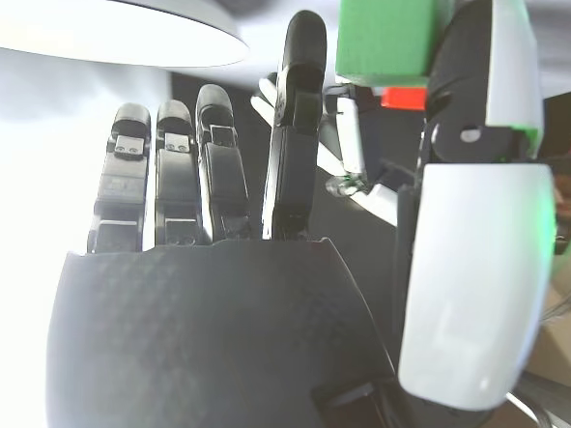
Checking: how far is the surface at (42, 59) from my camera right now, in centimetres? 38.8
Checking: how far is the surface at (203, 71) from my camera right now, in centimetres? 51.9
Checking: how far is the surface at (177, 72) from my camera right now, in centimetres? 53.3
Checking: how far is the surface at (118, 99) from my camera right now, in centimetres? 46.9
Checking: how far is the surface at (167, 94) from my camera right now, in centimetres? 52.5
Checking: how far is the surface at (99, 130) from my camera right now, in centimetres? 45.7
